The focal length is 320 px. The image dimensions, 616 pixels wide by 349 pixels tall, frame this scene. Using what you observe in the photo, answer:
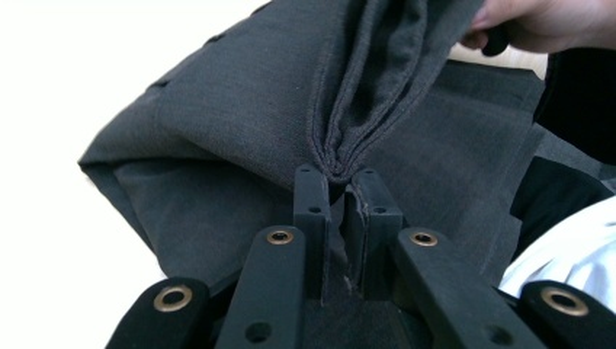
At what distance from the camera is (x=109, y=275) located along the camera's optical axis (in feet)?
0.572

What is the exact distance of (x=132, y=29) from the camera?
297 millimetres

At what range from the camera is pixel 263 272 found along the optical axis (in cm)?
6.1

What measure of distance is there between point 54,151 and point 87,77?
0.076 meters

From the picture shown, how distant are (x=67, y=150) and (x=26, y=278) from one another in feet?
0.285

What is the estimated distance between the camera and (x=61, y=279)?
16.8 cm

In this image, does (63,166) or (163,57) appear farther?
(163,57)

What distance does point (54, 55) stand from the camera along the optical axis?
26.0 cm

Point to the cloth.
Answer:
(363, 87)

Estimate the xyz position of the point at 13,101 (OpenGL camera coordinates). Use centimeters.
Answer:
(-21.3, 5.3, -22.7)

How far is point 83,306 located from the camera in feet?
0.536

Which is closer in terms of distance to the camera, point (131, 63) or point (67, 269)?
point (67, 269)

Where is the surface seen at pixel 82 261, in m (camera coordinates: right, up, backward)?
(-0.127, -0.048, -0.176)

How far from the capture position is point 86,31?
0.933ft

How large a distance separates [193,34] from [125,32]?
0.061 meters

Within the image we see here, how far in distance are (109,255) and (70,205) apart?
4.3cm

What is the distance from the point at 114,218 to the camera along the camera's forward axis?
0.192 m

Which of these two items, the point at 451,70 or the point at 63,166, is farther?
the point at 451,70
